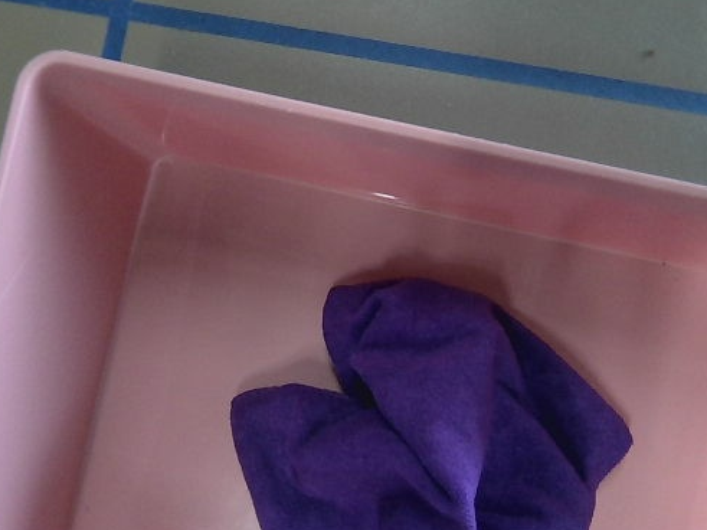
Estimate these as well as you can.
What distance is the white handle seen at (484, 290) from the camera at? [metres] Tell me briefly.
There isn't a white handle in this view.
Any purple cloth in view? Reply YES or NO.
YES
